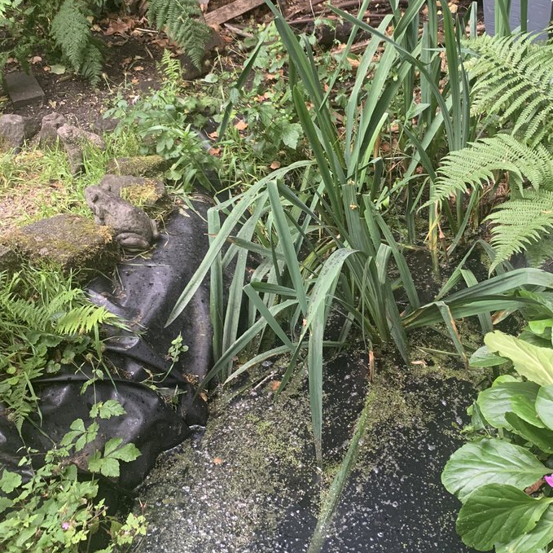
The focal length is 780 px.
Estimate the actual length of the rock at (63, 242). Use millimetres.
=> 279
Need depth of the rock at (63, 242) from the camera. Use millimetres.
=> 1992
